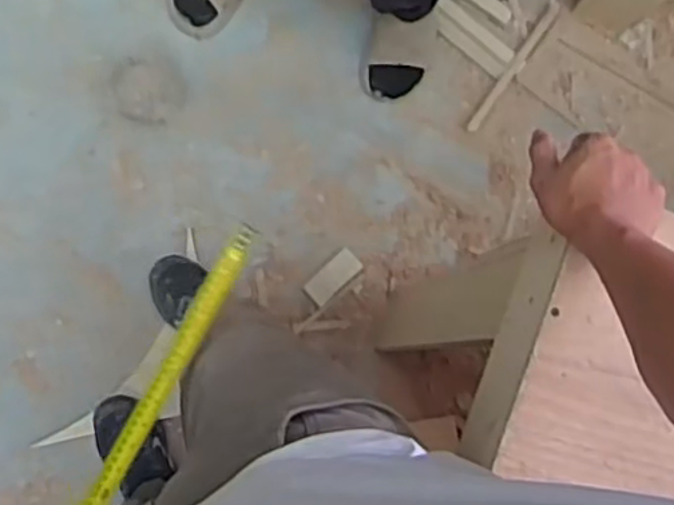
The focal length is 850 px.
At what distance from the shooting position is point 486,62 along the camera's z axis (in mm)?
1606

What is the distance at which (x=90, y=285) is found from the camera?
1466 millimetres

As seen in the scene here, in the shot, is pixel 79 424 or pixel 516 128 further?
pixel 516 128

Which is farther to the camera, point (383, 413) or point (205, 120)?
point (205, 120)

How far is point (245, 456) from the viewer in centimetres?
70.4

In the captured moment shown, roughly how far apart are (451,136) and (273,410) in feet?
3.19

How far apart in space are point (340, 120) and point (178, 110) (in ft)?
0.95

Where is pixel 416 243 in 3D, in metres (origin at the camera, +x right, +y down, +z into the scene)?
(0.147, -0.016, 1.585)

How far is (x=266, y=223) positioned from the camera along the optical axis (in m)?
1.52

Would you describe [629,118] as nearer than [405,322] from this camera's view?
No

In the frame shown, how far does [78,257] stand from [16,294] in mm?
119

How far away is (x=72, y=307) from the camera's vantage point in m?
1.46

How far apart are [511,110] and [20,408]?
1.01m

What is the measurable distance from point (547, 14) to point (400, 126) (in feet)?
1.20

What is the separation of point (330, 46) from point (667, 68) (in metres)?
0.67

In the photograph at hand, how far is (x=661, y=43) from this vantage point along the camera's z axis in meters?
1.69

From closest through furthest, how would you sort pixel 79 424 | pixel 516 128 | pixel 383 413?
pixel 383 413 < pixel 79 424 < pixel 516 128

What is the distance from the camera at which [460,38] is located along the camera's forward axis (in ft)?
5.22

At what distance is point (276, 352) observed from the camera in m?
0.84

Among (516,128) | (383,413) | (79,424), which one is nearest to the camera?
(383,413)

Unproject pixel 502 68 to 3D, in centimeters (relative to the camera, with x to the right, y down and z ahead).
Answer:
(31.0, -34.5, 161.7)

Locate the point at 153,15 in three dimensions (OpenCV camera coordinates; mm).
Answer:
(-325, -419, 1520)

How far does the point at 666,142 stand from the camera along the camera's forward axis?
1700 millimetres
